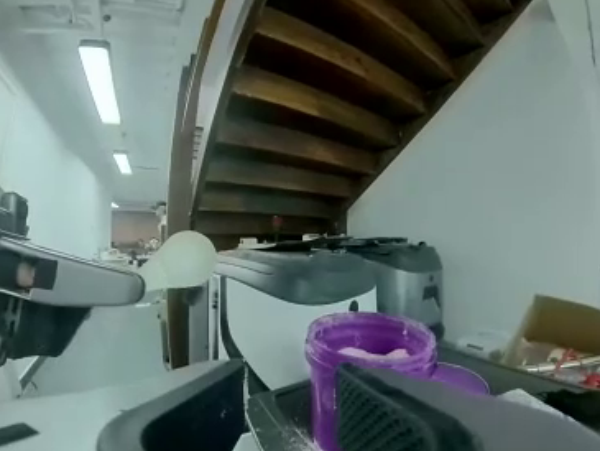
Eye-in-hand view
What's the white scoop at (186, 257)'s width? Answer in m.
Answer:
Approximately 0.061 metres.
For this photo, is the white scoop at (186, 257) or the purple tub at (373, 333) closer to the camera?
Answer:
The white scoop, I think.
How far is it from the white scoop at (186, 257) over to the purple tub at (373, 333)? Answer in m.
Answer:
Looks like 0.318 metres.
